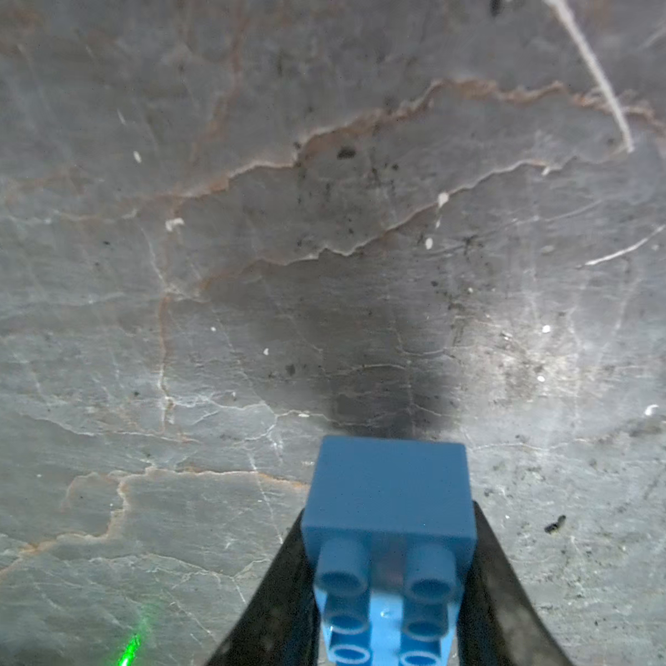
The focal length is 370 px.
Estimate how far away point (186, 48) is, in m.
0.074
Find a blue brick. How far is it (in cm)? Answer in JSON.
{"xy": [387, 523], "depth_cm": 6.8}
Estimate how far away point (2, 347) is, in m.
0.107
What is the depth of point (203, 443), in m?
0.120
